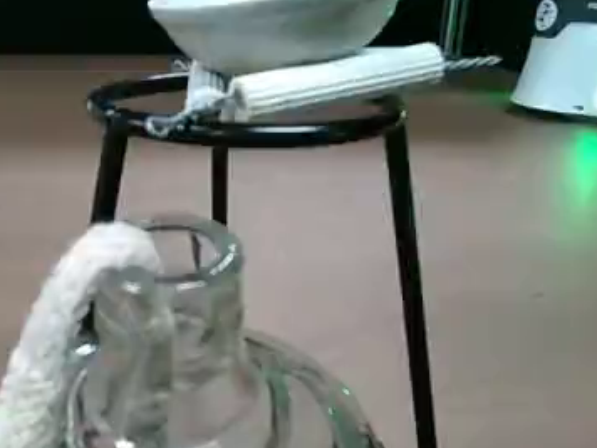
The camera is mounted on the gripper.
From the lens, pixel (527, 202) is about 0.52 metres away.
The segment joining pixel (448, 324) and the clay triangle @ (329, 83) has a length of 0.20 metres.
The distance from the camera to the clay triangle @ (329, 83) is 0.15 metres.
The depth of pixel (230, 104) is 0.14 metres.
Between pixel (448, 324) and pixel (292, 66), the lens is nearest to pixel (292, 66).
